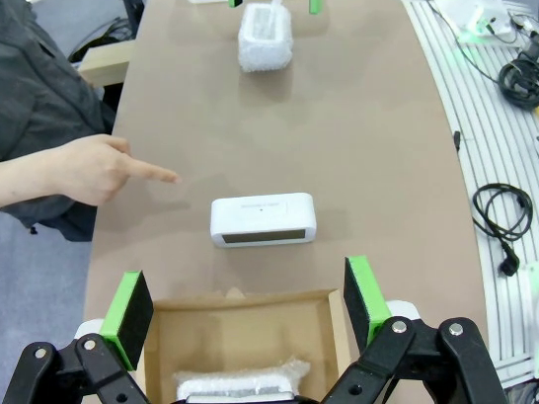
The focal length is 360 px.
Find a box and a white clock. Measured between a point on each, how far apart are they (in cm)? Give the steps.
Box: pixel (249, 345), depth ≈ 44.3 cm
White clock: pixel (262, 219), depth ≈ 44.3 cm
Difference in the image plane ≈ 17.3 cm
Depth difference = 44.3 − 44.3 = 0.0 cm
Distance = √(difference in the image plane² + depth difference²) = √(17.3² + 0.0²) = 17.3 cm
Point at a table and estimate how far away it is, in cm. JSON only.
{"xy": [496, 216], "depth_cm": 59.3}
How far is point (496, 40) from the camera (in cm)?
77.5
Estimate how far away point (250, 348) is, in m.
0.441
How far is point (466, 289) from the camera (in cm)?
43.1
